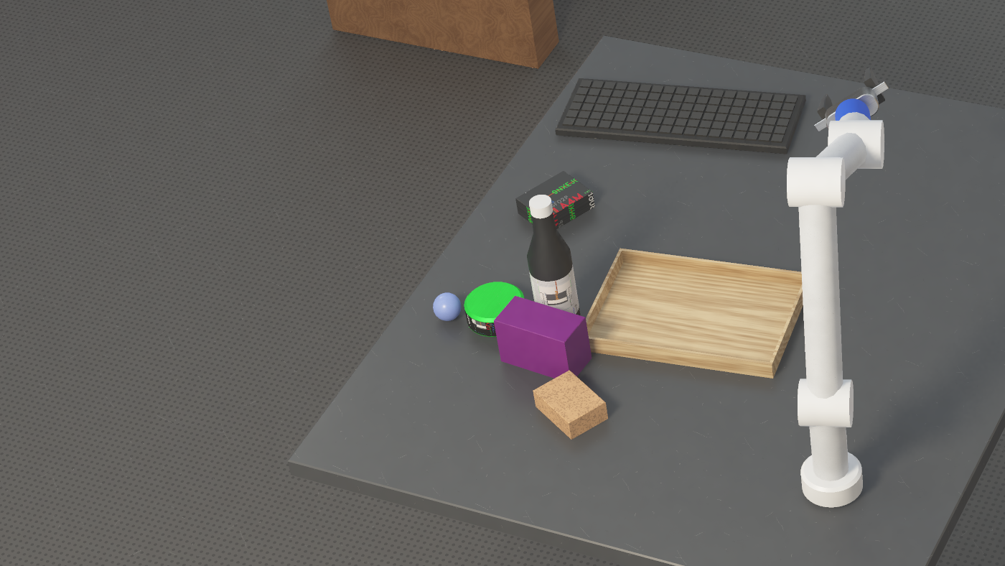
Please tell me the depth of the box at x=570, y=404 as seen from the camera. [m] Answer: 3.71 m
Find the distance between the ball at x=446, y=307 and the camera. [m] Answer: 3.90 m
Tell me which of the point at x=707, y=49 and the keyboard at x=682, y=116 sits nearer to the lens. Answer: The keyboard at x=682, y=116
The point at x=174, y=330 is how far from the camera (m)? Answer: 5.21 m
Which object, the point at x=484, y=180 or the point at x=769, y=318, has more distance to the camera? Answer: The point at x=484, y=180
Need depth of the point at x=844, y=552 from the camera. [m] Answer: 3.49 m
